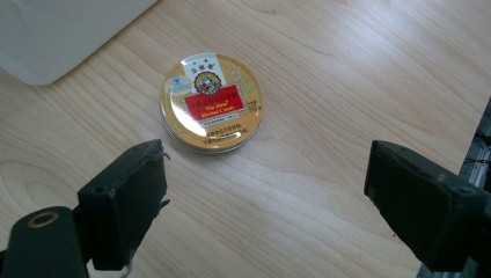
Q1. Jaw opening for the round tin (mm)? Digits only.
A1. 66

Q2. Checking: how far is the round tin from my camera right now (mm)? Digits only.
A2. 168

